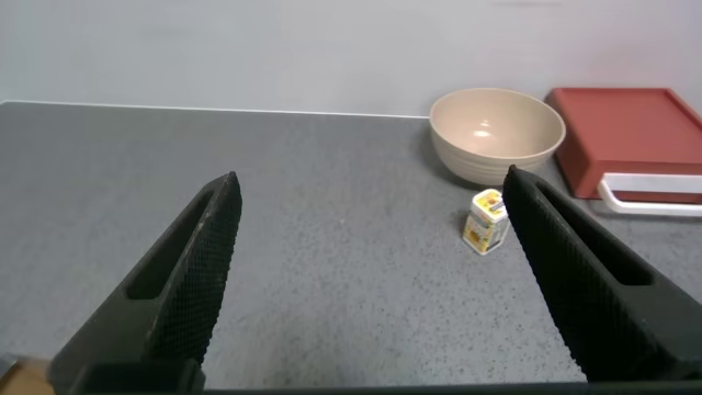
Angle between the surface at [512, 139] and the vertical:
46°
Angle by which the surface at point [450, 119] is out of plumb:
32°
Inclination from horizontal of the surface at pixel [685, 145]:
1°
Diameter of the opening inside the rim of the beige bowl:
7 in
